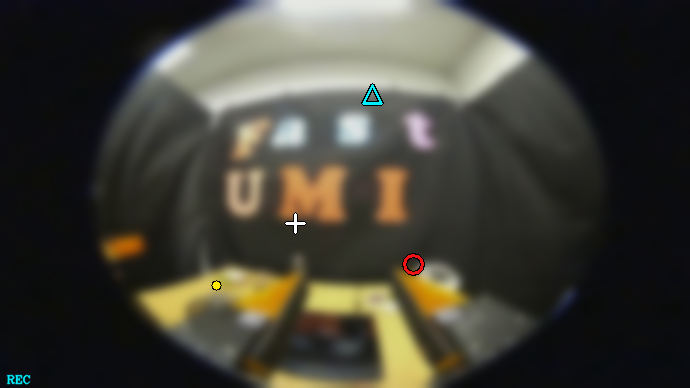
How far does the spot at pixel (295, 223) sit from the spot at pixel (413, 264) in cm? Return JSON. {"result_cm": 67.8}
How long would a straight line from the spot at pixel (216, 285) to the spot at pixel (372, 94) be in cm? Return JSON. {"result_cm": 161.3}
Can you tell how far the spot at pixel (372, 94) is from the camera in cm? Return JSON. {"result_cm": 101.8}
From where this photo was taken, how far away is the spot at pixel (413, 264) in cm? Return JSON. {"result_cm": 80.7}
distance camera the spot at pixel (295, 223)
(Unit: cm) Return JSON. {"result_cm": 89.6}
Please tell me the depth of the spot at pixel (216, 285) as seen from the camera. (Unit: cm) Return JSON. {"result_cm": 54.4}
